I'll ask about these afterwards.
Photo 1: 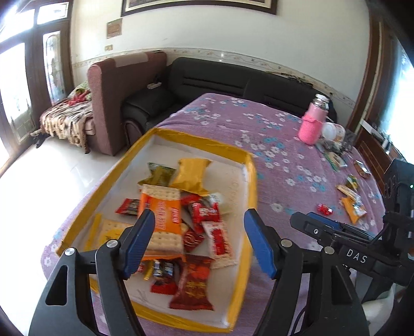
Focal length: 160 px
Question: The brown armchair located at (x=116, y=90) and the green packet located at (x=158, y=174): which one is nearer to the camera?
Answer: The green packet

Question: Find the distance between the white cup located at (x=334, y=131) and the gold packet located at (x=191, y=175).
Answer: 65.2 cm

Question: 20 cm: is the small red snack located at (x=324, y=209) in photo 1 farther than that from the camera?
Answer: Yep

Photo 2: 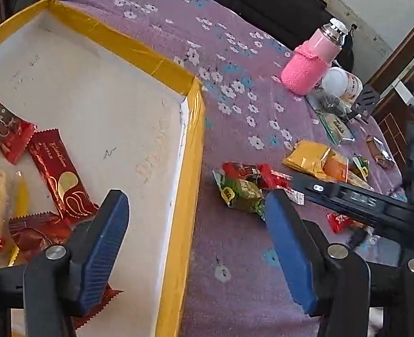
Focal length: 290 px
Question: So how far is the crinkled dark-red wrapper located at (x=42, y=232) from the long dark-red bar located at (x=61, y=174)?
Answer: 6.0 cm

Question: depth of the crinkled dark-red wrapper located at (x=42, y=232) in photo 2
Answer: 15.8 cm

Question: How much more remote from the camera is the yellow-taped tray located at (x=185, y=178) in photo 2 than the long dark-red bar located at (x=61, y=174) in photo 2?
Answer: 5.9 cm

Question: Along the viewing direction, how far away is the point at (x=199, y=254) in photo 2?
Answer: 25.3 cm

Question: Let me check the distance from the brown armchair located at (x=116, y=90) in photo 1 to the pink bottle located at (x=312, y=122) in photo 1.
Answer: 132.6 cm

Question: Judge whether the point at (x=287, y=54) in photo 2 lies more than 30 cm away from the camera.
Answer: Yep

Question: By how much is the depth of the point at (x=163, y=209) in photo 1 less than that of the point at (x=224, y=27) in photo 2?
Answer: 42.2 cm

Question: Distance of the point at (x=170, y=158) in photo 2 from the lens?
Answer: 29.7 cm

